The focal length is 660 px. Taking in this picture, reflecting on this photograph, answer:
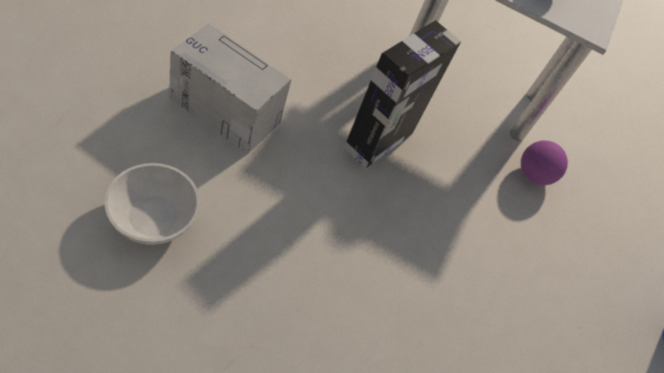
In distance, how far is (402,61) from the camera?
66.7cm

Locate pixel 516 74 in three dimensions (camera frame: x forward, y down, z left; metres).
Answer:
(0.946, -0.162, -0.267)

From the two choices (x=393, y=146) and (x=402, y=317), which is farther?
(x=393, y=146)

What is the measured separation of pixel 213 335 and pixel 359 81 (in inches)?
15.63

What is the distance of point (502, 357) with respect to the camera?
0.696 meters

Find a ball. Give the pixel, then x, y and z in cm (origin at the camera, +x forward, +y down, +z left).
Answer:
[544, 163], at (79.7, -2.8, -25.8)

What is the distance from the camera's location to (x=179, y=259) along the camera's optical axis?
26.60 inches

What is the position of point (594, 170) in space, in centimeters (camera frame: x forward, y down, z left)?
(87.6, -2.1, -35.1)

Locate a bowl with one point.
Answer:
(152, 203)

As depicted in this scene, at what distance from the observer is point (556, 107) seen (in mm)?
927

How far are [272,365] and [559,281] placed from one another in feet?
1.162

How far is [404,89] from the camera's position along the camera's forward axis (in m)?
0.677

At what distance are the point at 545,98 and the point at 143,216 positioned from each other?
1.621ft

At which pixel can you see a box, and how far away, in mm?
(400, 92), 678 mm

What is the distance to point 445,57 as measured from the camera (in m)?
0.704

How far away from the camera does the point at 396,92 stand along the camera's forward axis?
0.683 m

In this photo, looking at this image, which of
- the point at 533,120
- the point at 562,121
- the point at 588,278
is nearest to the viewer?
the point at 588,278

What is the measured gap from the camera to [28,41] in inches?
30.88

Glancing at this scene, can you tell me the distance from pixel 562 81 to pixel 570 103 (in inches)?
6.90

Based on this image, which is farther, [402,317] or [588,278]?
[588,278]
